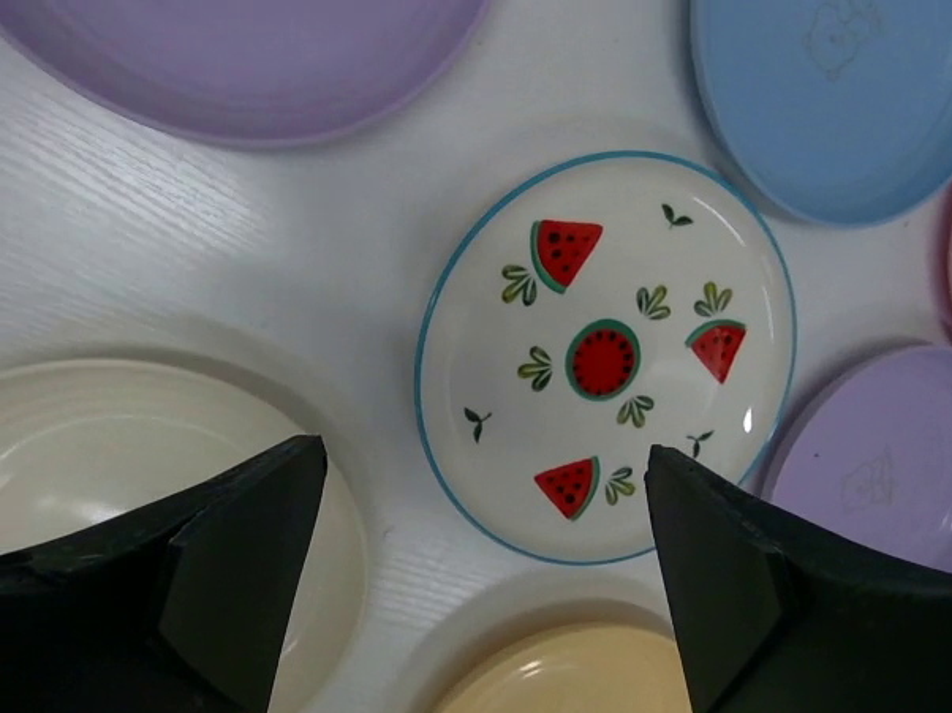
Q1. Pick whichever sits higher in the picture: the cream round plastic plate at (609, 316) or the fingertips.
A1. the cream round plastic plate at (609, 316)

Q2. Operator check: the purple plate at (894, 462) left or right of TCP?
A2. right

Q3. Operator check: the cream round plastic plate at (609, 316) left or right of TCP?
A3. right

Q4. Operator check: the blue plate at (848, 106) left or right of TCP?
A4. right

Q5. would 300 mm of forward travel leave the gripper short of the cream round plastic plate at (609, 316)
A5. no

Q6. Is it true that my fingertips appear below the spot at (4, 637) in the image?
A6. no

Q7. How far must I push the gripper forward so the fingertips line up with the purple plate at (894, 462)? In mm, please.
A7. approx. 136 mm

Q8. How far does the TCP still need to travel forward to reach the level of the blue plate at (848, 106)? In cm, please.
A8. approx. 23.3 cm

